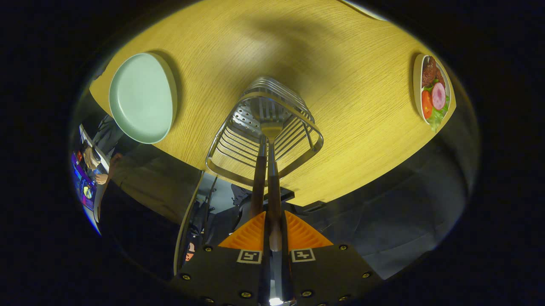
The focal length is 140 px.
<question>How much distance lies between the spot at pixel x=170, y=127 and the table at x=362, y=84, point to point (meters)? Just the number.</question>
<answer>0.312</answer>
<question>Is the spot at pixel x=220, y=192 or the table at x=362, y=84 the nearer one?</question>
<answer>table at x=362, y=84</answer>
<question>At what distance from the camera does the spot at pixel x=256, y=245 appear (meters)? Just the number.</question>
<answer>0.078</answer>
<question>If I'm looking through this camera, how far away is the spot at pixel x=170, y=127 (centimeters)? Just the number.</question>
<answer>17.7</answer>
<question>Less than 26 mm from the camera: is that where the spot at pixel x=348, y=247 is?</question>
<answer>no</answer>
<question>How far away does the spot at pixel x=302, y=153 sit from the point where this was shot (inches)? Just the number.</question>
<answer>10.5</answer>
